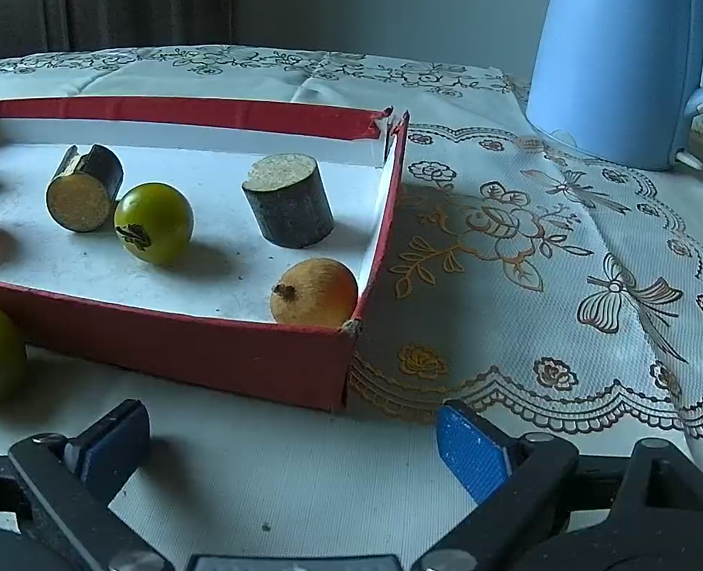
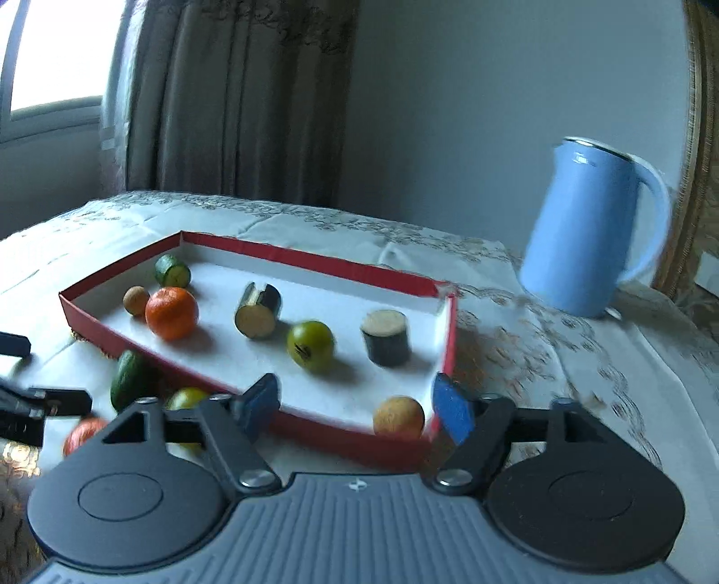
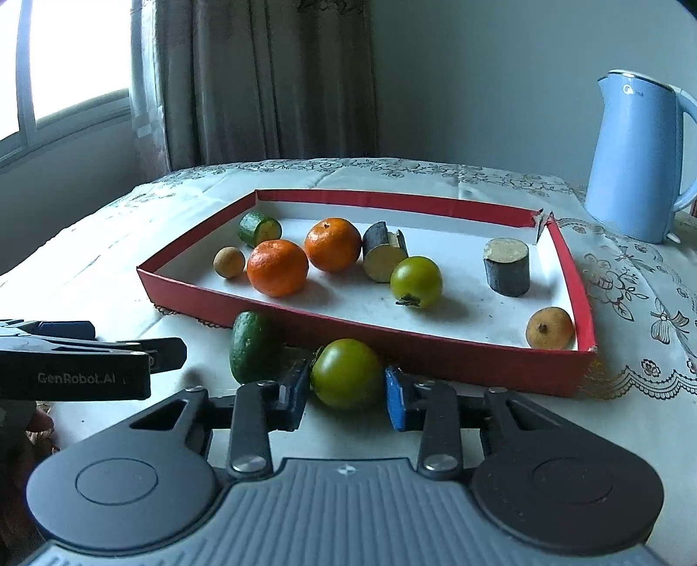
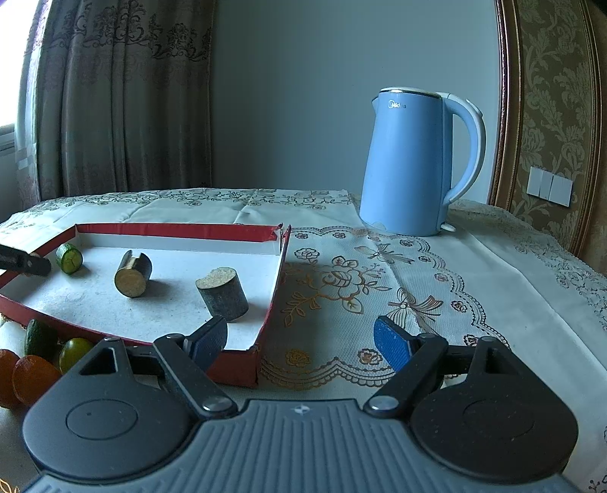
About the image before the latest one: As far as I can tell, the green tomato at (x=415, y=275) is 19.6 centimeters from the camera.
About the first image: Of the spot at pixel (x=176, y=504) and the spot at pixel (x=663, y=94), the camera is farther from the spot at pixel (x=663, y=94).
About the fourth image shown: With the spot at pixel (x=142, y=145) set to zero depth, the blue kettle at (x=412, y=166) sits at -51.5 centimeters.
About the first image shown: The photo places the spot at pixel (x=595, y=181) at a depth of 34.5 centimeters.
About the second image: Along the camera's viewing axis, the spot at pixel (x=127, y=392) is 16.0 centimeters out.
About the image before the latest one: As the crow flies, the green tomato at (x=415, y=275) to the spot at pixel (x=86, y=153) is 98.8 centimeters.
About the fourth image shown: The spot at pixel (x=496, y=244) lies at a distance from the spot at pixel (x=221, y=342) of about 46.7 centimeters.
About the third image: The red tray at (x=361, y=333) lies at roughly 15.7 centimeters from the camera.
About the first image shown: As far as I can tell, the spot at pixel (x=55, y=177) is 21.5 centimeters from the camera.
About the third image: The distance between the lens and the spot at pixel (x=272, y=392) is 9.5 centimeters.
